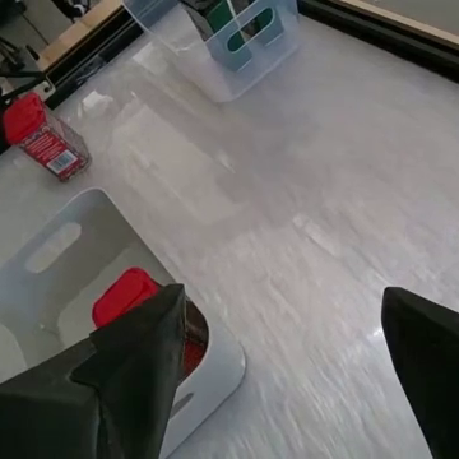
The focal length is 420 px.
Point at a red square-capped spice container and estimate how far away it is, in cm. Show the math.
Location: (36, 131)
Edge pixels: (9, 106), (79, 171)
Size in pixels = √((79 - 9)² + (171 - 106)²) = 96 px
Physical size ≈ 10.5 cm
Depth = focal length × physical size / size in pixels = 420 × 10.5 / 96 = 45.9 cm
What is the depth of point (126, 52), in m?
0.608
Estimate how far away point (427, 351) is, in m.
0.084
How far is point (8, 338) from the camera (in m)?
0.420
